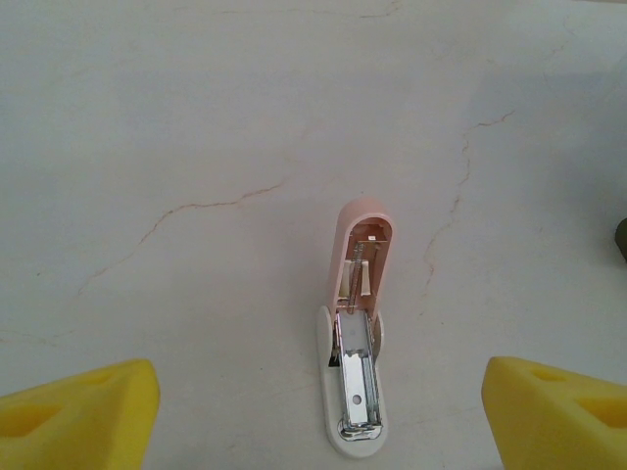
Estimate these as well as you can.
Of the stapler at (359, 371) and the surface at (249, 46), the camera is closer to the stapler at (359, 371).
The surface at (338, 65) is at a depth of 334 millimeters.
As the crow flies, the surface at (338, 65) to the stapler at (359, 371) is 263 millimeters.
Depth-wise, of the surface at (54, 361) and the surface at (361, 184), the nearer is the surface at (54, 361).
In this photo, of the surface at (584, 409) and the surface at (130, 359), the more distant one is the surface at (130, 359).
